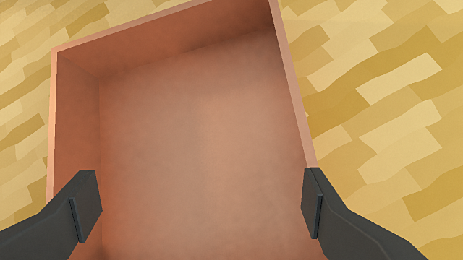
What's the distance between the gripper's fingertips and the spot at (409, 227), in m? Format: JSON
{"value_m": 0.171}

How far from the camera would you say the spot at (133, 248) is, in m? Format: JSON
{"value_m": 0.271}

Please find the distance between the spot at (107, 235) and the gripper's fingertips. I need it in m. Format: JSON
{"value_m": 0.194}

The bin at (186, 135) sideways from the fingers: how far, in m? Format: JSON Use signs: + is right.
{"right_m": -0.025}

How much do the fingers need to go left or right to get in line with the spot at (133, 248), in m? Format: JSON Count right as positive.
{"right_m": -0.069}

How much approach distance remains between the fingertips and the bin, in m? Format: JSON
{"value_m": 0.154}

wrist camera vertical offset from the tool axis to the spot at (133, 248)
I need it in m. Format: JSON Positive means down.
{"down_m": 0.126}

